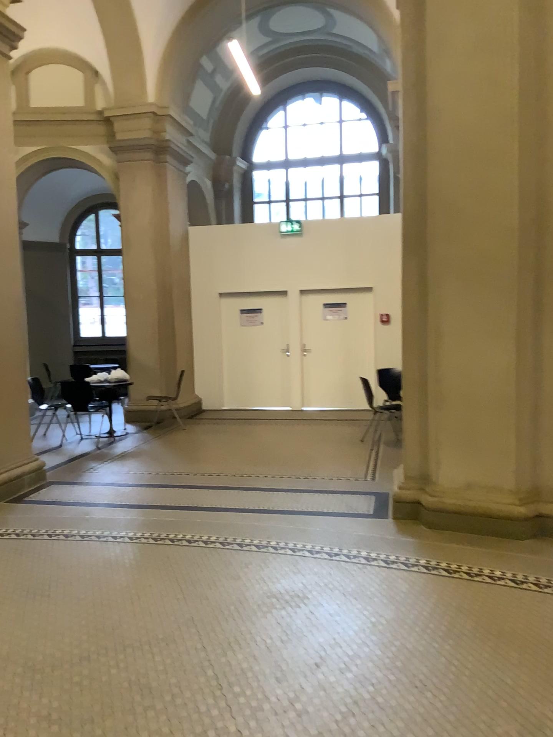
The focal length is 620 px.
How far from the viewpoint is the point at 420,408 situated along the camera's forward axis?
4.61m

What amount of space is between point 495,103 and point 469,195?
604mm

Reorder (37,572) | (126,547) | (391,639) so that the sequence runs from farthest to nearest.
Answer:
(126,547)
(37,572)
(391,639)

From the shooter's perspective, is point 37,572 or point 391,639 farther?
point 37,572

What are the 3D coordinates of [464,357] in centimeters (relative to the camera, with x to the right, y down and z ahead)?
(128, -6, 424)

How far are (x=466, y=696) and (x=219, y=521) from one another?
246 centimetres

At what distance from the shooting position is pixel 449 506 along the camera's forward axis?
4316 mm

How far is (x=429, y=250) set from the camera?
14.5 ft

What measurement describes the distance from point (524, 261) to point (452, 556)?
1955 mm

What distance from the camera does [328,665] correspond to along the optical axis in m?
2.68

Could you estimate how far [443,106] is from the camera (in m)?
4.20

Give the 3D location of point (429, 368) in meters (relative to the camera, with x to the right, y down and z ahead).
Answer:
(1.12, 0.02, 4.53)

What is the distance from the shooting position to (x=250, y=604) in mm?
3252

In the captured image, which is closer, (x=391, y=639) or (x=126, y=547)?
(x=391, y=639)

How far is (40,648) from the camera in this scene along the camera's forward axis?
9.47 ft

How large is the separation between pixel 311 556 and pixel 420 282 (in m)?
2.08

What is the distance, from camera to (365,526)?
14.5ft

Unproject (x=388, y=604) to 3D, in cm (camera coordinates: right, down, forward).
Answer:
(58, 125, 322)

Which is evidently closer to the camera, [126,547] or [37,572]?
[37,572]

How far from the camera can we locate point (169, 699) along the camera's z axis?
247 centimetres

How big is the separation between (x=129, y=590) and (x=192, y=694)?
1095mm

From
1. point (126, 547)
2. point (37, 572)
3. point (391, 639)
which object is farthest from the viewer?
point (126, 547)

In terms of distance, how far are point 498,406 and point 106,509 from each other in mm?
3049
